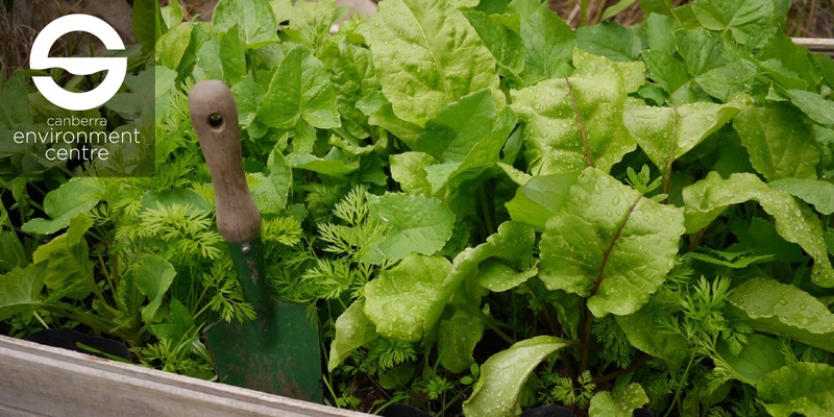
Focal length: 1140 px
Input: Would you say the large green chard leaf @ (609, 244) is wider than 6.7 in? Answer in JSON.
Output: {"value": false}
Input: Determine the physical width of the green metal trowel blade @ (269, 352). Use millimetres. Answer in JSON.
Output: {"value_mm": 95}
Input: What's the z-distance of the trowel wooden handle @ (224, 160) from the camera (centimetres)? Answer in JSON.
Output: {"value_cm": 81}
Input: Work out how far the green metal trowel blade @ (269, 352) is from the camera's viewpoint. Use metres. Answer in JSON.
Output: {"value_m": 0.93}
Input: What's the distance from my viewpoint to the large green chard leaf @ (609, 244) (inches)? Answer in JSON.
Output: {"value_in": 33}
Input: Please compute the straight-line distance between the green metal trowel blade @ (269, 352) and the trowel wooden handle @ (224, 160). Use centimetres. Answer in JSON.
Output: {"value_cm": 20}
